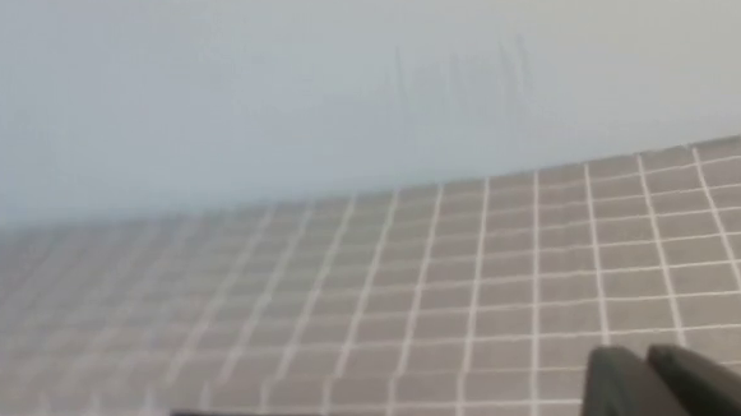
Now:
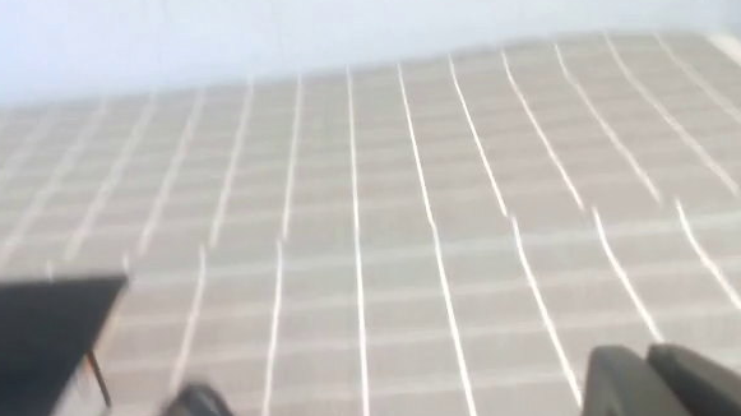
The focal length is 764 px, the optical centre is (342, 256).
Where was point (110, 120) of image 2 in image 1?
[360, 219]
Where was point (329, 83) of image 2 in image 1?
[566, 179]
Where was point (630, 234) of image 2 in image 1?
out of view
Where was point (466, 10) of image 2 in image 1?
[714, 103]
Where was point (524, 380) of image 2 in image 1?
out of view
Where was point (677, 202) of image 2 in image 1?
out of view
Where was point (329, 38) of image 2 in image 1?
[566, 134]
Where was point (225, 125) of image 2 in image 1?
[466, 228]
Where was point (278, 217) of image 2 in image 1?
[527, 340]
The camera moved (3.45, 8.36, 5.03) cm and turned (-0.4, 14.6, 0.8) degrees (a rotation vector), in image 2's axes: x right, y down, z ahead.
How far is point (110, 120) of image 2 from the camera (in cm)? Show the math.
Match in image 1: (360, 219)
Lens distortion: small
With the camera's turn undone = (360, 219) rotated by (0.4, -14.6, -0.8) degrees = (161, 214)
Parallax in y = 214 - 120 = 94 px
Pixels from centre = 214 - 256 = -42 px
Depth = (focal length * move down - pixels from centre * move ahead) / parallax = (764 * 8.36 - (-42) * 5.03) / 94 = (6387.04 - (-211.26)) / 94 = 6598.3 / 94 = 70.2 cm
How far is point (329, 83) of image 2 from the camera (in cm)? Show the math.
Match in image 1: (566, 179)
Lens distortion: small
With the camera's turn undone = (566, 179) rotated by (0.4, -14.6, -0.8) degrees = (364, 175)
Parallax in y = 175 - 83 = 92 px
Pixels from centre = 175 - 256 = -81 px
Depth = (focal length * move down - pixels from centre * move ahead) / parallax = (764 * 8.36 - (-81) * 5.03) / 92 = (6387.04 - (-407.43)) / 92 = 6794.47 / 92 = 73.9 cm
